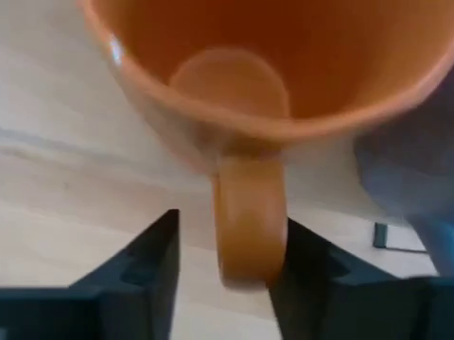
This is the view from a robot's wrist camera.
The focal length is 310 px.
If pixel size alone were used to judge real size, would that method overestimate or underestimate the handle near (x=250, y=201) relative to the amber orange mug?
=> overestimate
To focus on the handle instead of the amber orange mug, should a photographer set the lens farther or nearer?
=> nearer
